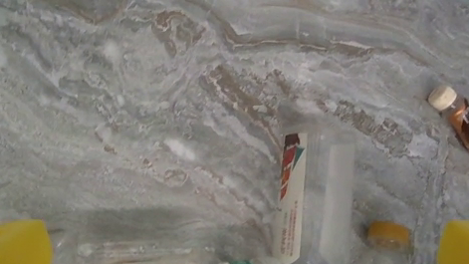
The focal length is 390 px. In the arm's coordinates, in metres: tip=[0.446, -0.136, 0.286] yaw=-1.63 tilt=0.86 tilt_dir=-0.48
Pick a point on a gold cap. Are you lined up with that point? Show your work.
Gold cap: pixel (386, 234)
Where the gripper would land if lowered vertically: (105, 231)
Gap right in the image ≈ 0.283 m
Gap up in the image ≈ -0.005 m
Image right, in the arm's axes = (cos(yaw), sin(yaw)) = (cos(-1.63), sin(-1.63)) = (-0.059, -0.998)
Image up, in the arm's axes = (-sin(yaw), cos(yaw)) = (0.998, -0.059)
Move = gap right · image right + gap up · image up = 0.283 · (-0.059, -0.998) + (-0.005) · (0.998, -0.059) = (-0.022, -0.282) m
Goal = tip + move = (0.446, -0.136) + (-0.022, -0.282) = (0.424, -0.418) m
Length of the move = √((-0.022)² + (-0.282)²) = 0.283 m
Lined up (within 0.02 m)? 0.283 ≥ 0.02, so no
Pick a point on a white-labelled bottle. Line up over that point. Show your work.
White-labelled bottle: pixel (311, 234)
Where the gripper would land if lowered vertically: (105, 231)
Gap right in the image ≈ 0.168 m
Gap up in the image ≈ -0.003 m
Image right, in the arm's axes = (cos(yaw), sin(yaw)) = (cos(-1.63), sin(-1.63)) = (-0.059, -0.998)
Image up, in the arm's axes = (-sin(yaw), cos(yaw)) = (0.998, -0.059)
Move = gap right · image right + gap up · image up = 0.168 · (-0.059, -0.998) + (-0.003) · (0.998, -0.059) = (-0.013, -0.167) m
Goal = tip + move = (0.446, -0.136) + (-0.013, -0.167) = (0.433, -0.303) m
Length of the move = √((-0.013)² + (-0.167)²) = 0.168 m
Already lined up (within 0.02 m)? 0.168 ≥ 0.02, so no
